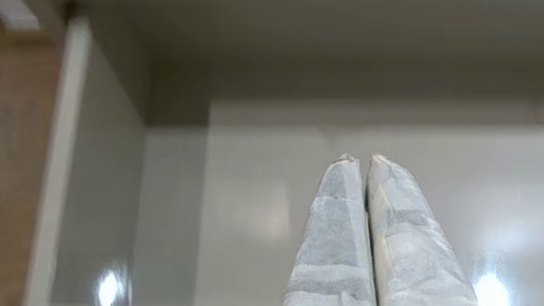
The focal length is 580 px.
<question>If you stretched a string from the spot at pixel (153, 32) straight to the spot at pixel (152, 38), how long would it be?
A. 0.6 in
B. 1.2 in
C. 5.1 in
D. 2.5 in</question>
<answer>A</answer>
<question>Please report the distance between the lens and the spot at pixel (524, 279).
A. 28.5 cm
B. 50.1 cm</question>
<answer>B</answer>
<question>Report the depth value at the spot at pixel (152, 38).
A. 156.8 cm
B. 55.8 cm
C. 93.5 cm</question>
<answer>B</answer>
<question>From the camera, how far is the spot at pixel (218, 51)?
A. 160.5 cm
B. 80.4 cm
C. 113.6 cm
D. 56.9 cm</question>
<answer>D</answer>
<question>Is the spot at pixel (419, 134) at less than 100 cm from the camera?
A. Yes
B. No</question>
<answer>A</answer>
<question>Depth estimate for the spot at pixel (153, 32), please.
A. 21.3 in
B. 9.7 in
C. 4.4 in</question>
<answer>A</answer>
